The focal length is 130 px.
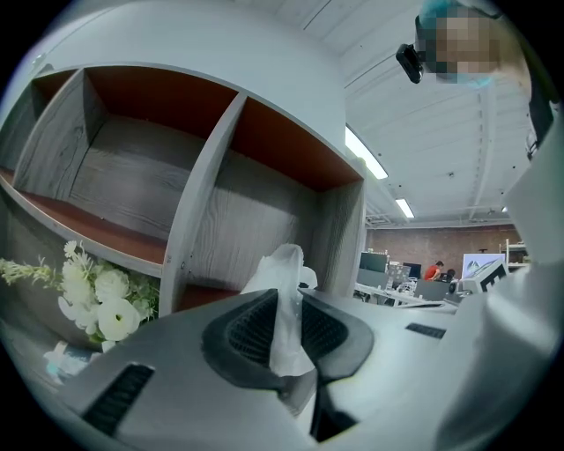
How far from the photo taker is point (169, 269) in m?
0.08

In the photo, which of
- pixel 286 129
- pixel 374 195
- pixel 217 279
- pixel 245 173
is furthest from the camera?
pixel 374 195

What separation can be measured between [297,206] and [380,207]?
416.2cm

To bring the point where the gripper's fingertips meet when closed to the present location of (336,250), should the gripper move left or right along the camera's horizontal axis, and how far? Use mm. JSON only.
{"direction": "right", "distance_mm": 96}

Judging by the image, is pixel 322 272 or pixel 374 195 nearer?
pixel 322 272

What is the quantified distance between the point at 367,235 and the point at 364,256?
3.15 metres

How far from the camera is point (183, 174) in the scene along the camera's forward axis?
189mm

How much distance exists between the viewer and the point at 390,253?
3.74m

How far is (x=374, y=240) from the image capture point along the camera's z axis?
4341mm

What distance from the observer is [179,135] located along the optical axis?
0.18m

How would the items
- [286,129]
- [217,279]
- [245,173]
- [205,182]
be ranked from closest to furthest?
[205,182] → [286,129] → [217,279] → [245,173]

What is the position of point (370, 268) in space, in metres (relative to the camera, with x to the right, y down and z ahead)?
(1.420, 0.695, 1.872)

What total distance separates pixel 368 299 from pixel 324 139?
9.370 feet

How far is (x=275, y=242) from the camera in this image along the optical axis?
27.1 cm

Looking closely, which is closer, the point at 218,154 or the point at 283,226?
the point at 218,154

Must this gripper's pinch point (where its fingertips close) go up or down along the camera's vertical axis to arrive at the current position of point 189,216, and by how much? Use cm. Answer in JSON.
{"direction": "up", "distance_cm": 6.1}

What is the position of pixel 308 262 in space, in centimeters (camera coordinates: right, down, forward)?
(6.1, 8.8, 30.0)

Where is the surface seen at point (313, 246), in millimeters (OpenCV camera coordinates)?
(71, 49, 304)

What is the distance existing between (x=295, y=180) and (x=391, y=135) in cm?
210.2

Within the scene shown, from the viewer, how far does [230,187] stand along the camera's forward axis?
0.23 metres

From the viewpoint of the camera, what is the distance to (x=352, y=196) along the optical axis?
245mm

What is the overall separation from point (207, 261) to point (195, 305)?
0.08 m

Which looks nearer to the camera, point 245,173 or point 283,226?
point 245,173

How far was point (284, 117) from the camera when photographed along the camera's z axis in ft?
0.47

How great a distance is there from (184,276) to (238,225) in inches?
4.80

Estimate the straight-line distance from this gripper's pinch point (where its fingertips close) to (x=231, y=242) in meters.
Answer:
0.16

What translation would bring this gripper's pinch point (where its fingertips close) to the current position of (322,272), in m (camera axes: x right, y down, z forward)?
(0.073, 0.045, 0.151)
